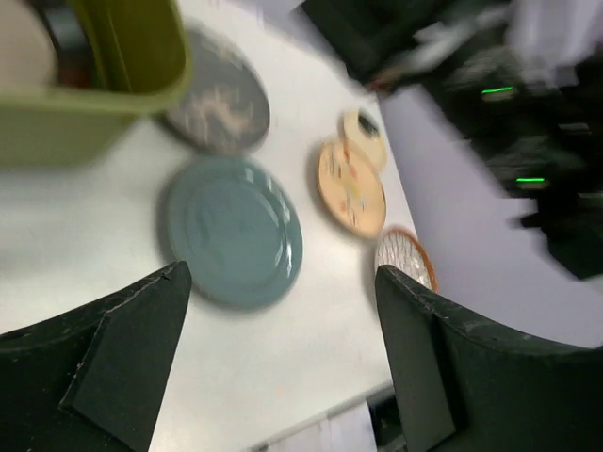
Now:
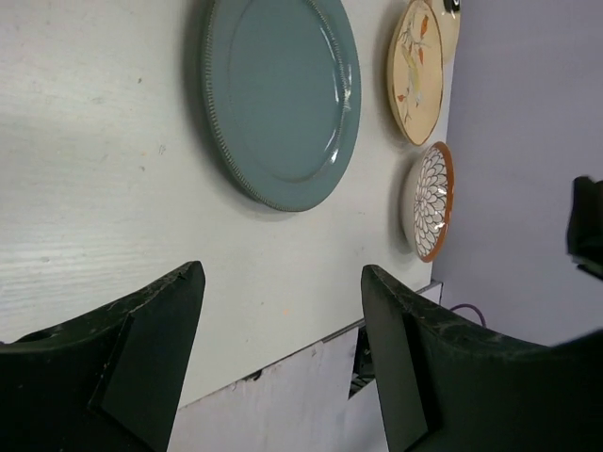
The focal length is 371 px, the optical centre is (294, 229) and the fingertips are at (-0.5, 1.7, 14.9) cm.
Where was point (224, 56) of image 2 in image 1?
[180, 225]
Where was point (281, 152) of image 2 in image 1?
[240, 269]
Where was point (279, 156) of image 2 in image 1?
[239, 273]
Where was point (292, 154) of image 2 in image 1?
[250, 269]
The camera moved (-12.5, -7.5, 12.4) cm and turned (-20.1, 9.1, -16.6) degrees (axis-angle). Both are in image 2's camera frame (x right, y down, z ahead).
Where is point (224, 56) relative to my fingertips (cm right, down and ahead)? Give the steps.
In image 1: (180, 225)
Lens distortion: small
With the camera's turn undone = (180, 225) rotated by (20.1, -9.1, 16.6) degrees = (126, 37)
Parallax in x = 126 − 224 = -98 px
Pixels from centre = 126 − 294 = -168 px
Depth = (focal length × move right − pixels from centre × move ahead) / parallax = (371 × (-12.5) − (-168) × 12.4) / (-98) = (-4637.5 − (-2083.2)) / (-98) = -2554.3 / (-98) = 26.1 cm
Right of the camera = (x − centre x) × depth / focal length = (224 − 294) × 26.1 / 371 = -4.9 cm
Down from the camera = (y − centre y) × depth / focal length = (56 − 229) × 26.1 / 371 = -12.2 cm
From the fingertips = (right, down, depth) − fingertips = (-4.9, -12.2, 26.1) − (-0.5, 1.7, 14.9) = (-4.4, -13.9, 11.2) cm
Between the fingers? no
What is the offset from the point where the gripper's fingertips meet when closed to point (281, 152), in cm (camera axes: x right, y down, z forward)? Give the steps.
In image 1: (240, 269)
Lens distortion: small
With the camera's turn undone = (240, 269) rotated by (20.1, -9.1, 16.6) degrees = (185, 110)
Parallax in x = 185 − 281 = -96 px
Pixels from centre = 185 − 294 = -109 px
Depth = (focal length × move right − pixels from centre × move ahead) / parallax = (371 × (-12.5) − (-109) × 12.4) / (-96) = (-4637.5 − (-1351.6)) / (-96) = -3285.9 / (-96) = 34.2 cm
Right of the camera = (x − centre x) × depth / focal length = (281 − 294) × 34.2 / 371 = -1.2 cm
Down from the camera = (y − centre y) × depth / focal length = (152 − 229) × 34.2 / 371 = -7.1 cm
From the fingertips = (right, down, depth) − fingertips = (-1.2, -7.1, 34.2) − (-0.5, 1.7, 14.9) = (-0.7, -8.8, 19.3) cm
Between the fingers? no
